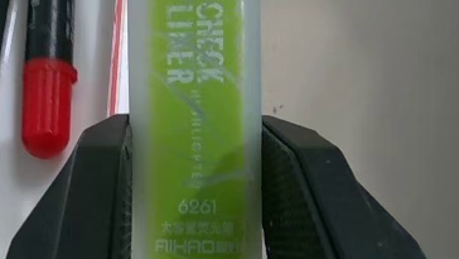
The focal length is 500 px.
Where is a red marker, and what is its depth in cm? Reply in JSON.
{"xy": [49, 73], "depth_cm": 17.3}
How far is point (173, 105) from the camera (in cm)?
8.8
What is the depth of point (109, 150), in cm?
7.7
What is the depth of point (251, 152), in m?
0.087
